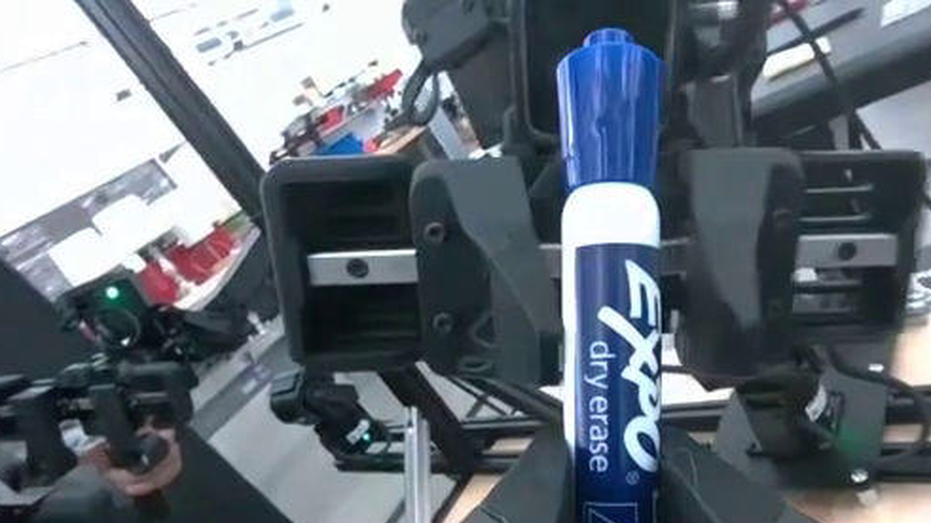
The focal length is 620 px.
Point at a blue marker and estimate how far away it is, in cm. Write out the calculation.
Location: (611, 69)
Endpoints: (565, 355), (658, 355)
Size in the image = 658 - 565 = 93 px
Real size: about 1.4 cm
Depth = focal length * real size / size in the image = 620 * 1.4 / 93 = 9.3 cm
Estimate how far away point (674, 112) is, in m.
0.191
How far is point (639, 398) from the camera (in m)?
0.093
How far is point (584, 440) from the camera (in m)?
0.093
